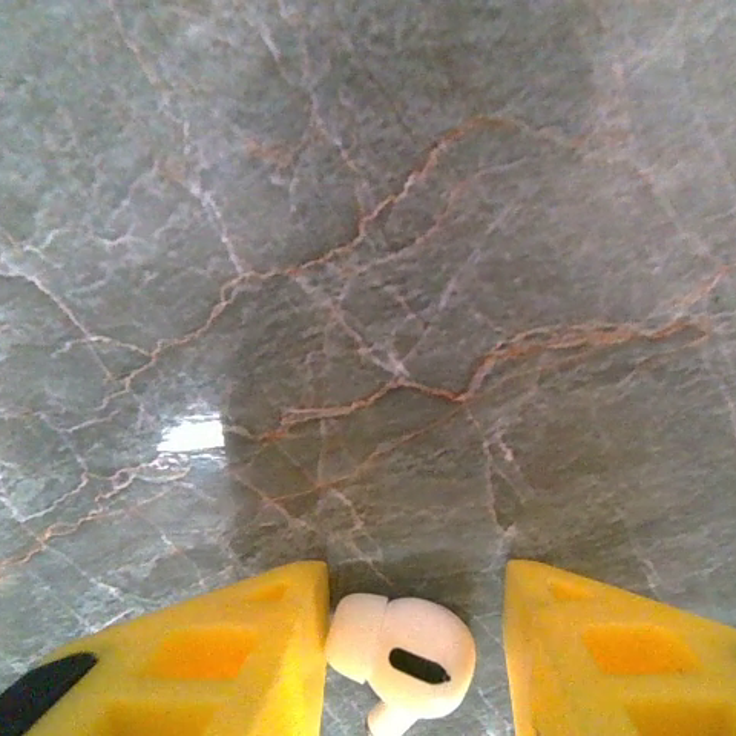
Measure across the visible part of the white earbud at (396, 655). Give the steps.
Real size ≈ 1.7 cm
Edges: (355, 681), (459, 618)
Size in the image = √((459 − 355)² + (681 − 618)²) = 122 px
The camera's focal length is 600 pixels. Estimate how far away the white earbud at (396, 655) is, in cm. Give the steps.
Depth = focal length × real size / size in the image = 600 × 1.7 / 122 = 8.4 cm
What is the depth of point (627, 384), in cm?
7.6
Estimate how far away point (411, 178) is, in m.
0.067
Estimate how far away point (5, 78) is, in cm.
6.4
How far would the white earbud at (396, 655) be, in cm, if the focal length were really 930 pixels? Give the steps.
Depth = focal length × real size / size in the image = 930 × 1.7 / 122 = 13.0 cm
